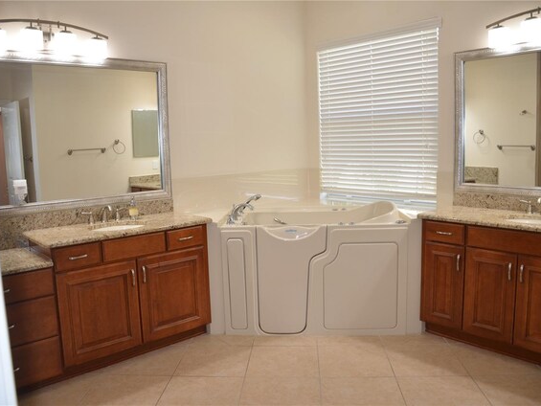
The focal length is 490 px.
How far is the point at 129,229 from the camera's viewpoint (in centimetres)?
296

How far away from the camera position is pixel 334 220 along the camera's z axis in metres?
3.95

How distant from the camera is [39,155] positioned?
9.92 ft

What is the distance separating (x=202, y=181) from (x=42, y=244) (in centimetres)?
143

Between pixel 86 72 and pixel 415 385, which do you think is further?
pixel 86 72

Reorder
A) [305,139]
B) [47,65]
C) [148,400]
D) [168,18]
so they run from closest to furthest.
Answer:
[148,400] < [47,65] < [168,18] < [305,139]

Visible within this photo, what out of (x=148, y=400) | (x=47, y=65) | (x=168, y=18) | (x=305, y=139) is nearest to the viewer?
(x=148, y=400)

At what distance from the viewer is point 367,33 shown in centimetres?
406

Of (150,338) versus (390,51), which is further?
(390,51)

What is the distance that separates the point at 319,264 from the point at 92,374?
1528mm

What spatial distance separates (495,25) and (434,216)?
4.40 ft

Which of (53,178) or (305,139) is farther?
(305,139)

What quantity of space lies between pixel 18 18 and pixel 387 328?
9.84 feet

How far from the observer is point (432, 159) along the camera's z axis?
374cm

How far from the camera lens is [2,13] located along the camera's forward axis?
2.86 meters

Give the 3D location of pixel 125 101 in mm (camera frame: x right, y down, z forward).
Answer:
(-982, -686, 3369)

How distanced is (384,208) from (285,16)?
75.8 inches

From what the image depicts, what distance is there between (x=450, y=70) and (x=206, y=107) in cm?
184

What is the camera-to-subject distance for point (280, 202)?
4.38 m

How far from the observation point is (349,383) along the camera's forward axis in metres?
2.68

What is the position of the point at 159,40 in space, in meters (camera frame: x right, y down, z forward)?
(-0.80, -1.16, 3.55)

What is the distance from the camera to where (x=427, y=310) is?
3.23 metres

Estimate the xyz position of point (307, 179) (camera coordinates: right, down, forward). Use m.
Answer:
(0.35, -0.22, 4.62)
